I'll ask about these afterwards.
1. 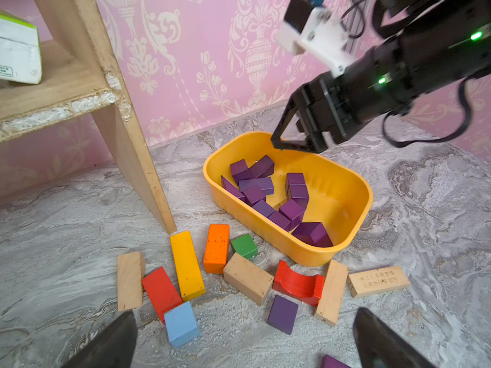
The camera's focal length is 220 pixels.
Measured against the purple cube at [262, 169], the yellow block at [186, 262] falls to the left in the image.
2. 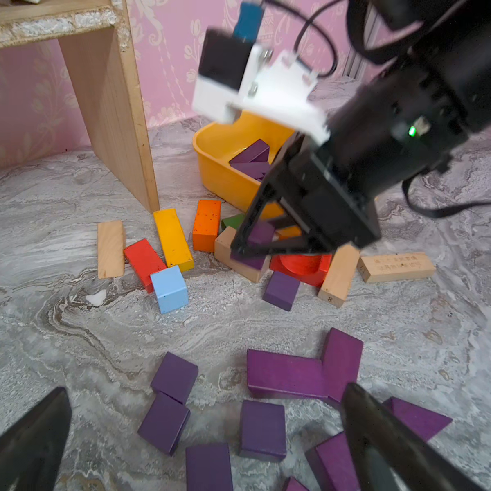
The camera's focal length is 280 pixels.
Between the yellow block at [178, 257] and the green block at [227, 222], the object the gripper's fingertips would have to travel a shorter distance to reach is the yellow block.
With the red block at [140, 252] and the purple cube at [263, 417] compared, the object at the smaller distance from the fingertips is the purple cube.
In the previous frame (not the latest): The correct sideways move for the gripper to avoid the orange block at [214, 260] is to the right.
